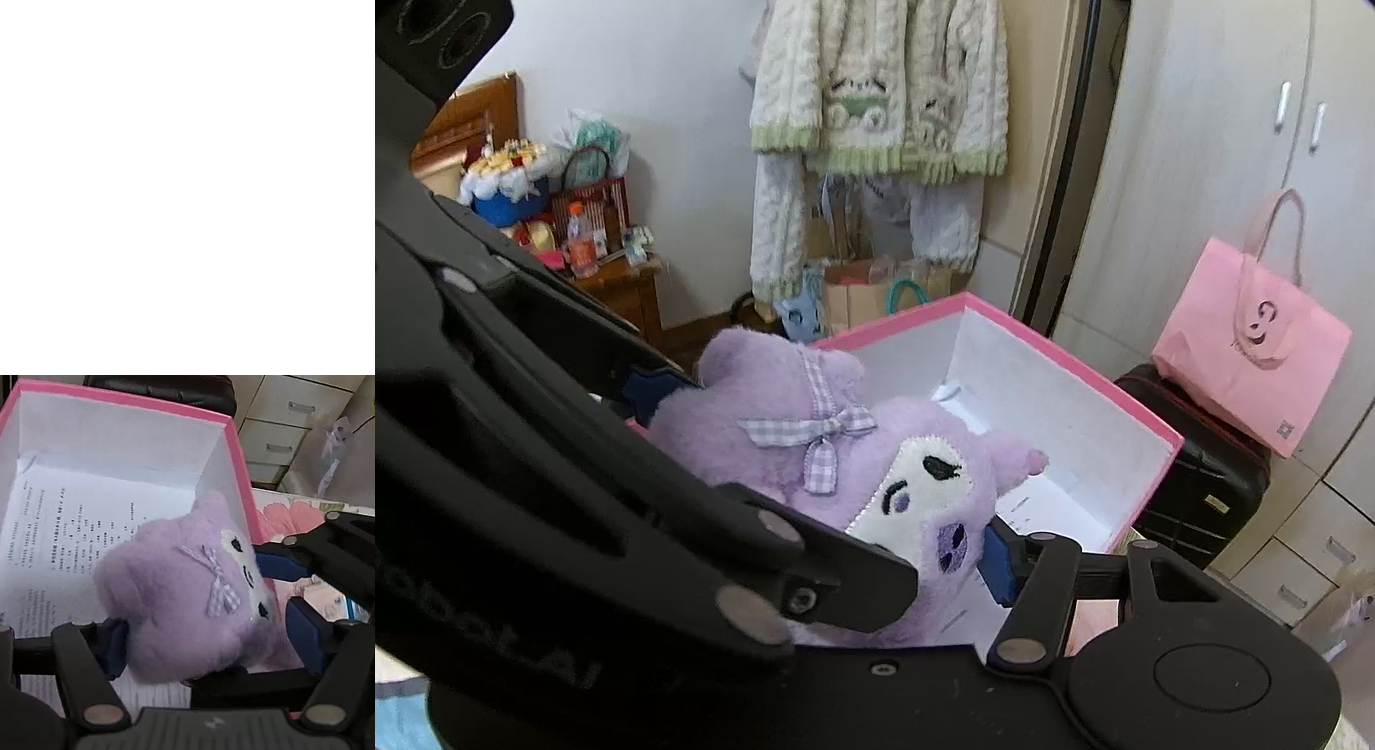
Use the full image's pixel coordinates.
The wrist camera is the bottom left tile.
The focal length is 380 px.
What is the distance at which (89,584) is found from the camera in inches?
12.39

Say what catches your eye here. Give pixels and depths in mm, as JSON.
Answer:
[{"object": "purple plush toy", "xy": [187, 599], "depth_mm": 134}, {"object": "floral tablecloth", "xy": [283, 513], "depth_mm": 442}, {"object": "printed sheet", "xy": [50, 548], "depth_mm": 321}, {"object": "black case", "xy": [157, 381], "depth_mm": 755}]

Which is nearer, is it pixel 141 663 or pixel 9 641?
pixel 9 641

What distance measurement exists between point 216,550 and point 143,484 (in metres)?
0.26

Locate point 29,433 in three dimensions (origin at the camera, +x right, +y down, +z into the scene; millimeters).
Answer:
(-152, -119, 325)

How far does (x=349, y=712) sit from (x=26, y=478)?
362 millimetres

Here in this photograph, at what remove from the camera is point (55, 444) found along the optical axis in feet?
1.11

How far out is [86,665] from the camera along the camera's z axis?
0.09 meters

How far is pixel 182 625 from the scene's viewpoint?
13.3cm

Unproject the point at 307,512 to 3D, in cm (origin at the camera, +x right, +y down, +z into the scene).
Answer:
(15.0, -6.1, 45.4)

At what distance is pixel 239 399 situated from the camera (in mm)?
1055

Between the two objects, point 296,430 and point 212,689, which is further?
point 296,430

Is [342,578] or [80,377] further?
[80,377]

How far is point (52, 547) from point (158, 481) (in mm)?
134

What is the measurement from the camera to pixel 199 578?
13.7cm

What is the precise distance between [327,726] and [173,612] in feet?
0.26

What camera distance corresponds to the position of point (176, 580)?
0.440 feet

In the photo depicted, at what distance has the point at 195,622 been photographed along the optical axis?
134mm
